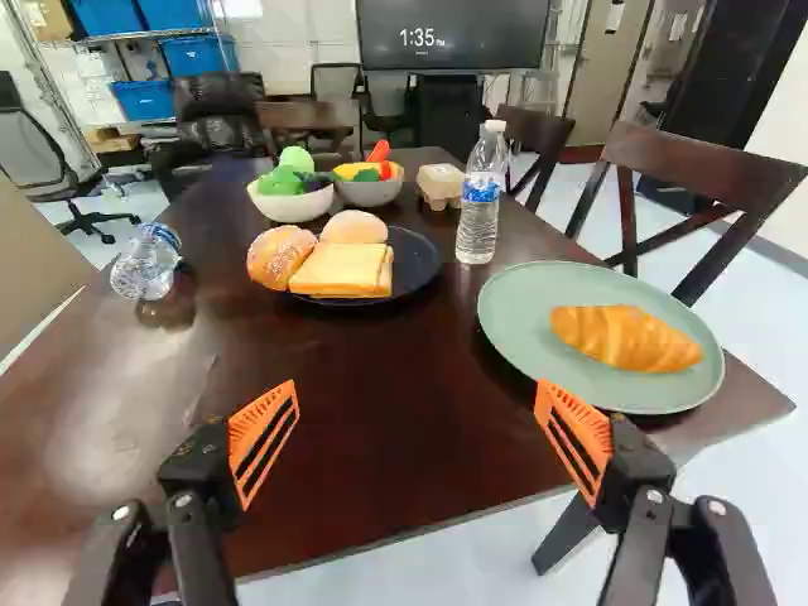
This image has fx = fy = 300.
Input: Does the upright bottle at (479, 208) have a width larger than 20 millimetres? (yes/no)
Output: Yes.
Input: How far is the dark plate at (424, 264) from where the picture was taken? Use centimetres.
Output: 46.5
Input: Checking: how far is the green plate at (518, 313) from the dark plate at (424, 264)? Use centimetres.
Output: 16.6
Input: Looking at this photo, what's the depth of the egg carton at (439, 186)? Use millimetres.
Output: 617
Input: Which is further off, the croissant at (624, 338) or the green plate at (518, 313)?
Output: green plate
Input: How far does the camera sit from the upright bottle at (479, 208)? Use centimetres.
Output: 42.2
